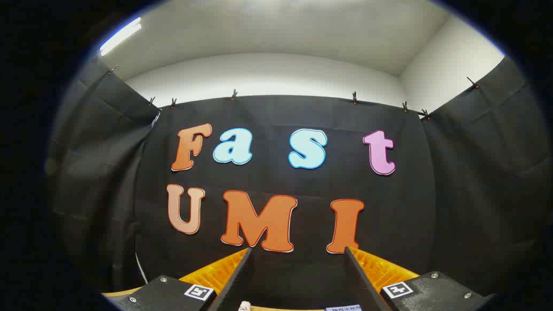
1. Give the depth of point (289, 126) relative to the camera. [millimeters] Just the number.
1017
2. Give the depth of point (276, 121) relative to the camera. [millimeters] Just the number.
1039
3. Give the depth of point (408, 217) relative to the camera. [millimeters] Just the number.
726
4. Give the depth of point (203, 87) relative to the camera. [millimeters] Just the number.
1394
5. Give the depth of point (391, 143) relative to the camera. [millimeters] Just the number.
937
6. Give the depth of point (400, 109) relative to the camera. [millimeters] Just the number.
1068
